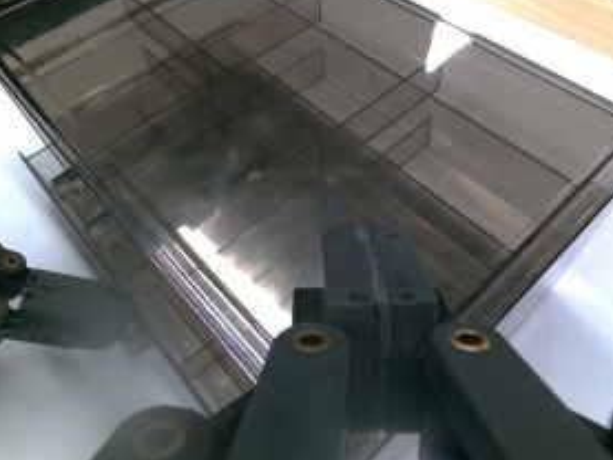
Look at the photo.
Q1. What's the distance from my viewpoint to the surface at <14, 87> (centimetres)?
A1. ~17.2 centimetres

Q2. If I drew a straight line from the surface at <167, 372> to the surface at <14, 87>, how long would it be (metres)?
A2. ~0.127 metres

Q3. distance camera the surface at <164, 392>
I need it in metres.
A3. ~0.207 metres

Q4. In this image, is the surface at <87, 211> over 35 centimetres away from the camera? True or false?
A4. false

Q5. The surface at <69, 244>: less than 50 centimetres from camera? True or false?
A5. true

